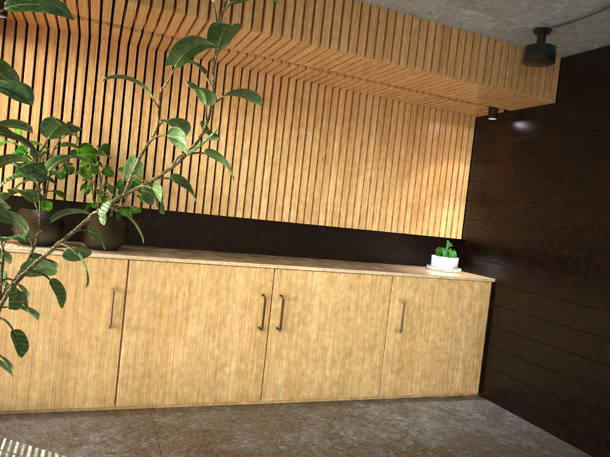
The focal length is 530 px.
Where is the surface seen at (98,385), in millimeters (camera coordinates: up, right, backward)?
(-1255, -1644, -4207)

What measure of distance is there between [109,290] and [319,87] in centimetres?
282

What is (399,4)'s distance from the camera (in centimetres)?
422

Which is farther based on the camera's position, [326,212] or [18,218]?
[326,212]

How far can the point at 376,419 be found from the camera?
15.4ft

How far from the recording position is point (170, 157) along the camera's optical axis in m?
4.87

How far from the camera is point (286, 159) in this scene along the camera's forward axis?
17.4 ft

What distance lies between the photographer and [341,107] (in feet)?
18.0

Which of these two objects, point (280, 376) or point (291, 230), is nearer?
point (280, 376)

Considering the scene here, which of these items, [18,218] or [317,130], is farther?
[317,130]

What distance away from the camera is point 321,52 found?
425cm

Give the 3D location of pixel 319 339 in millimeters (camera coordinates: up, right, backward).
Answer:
(-1031, 135, -4903)

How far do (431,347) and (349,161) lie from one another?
210cm

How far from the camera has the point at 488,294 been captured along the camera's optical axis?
221 inches

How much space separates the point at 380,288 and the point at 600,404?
6.75 ft

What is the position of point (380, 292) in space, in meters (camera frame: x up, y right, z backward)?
(-0.62, 0.73, -5.11)

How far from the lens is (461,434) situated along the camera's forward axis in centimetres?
456

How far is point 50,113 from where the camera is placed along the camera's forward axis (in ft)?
15.3

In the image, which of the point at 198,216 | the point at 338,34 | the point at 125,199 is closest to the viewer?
the point at 338,34

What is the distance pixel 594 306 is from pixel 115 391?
4049mm

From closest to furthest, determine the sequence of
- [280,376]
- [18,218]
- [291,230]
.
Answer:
1. [18,218]
2. [280,376]
3. [291,230]

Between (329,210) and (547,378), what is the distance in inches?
103

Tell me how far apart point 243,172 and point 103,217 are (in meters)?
2.96
